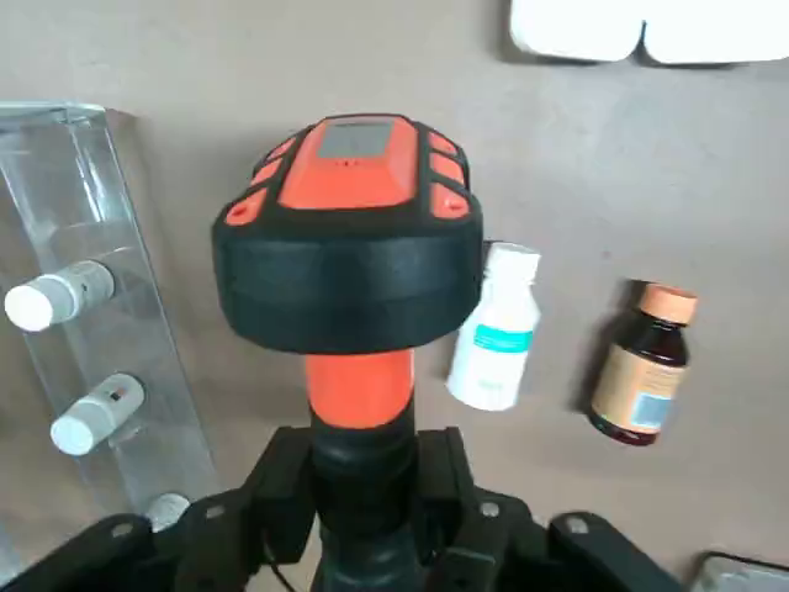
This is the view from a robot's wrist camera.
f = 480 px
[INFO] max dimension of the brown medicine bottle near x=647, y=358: 10.0 centimeters
